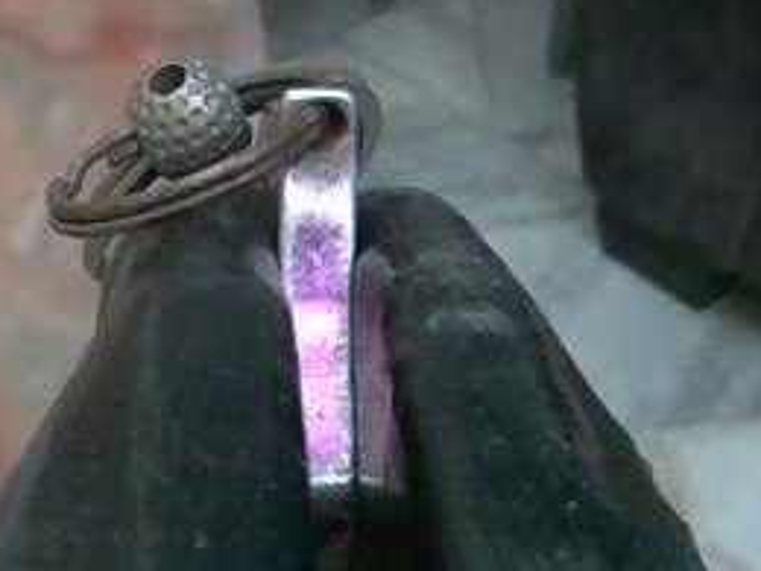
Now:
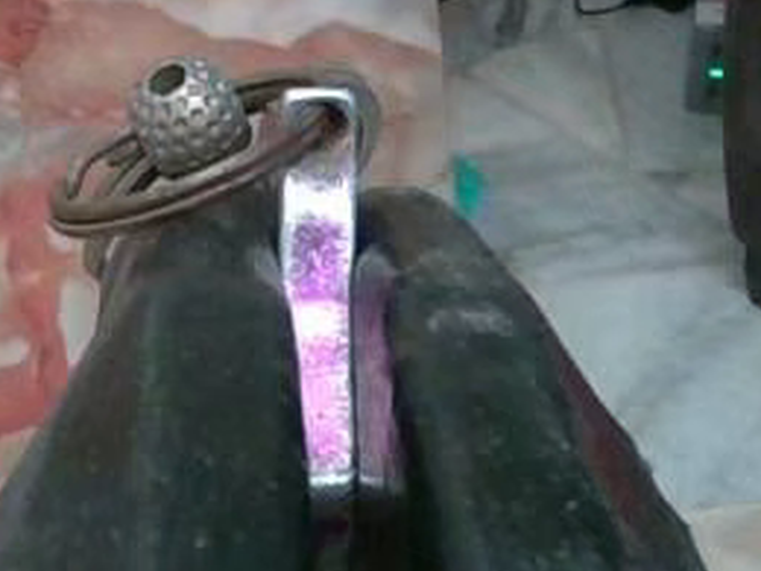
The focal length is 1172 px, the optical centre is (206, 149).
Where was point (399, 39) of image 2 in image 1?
out of view
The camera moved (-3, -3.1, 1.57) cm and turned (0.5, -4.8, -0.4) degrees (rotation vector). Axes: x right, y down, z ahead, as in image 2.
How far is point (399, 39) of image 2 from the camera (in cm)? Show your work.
Same point in image 1: out of view, so can't triangulate
Depth: about 40.7 cm
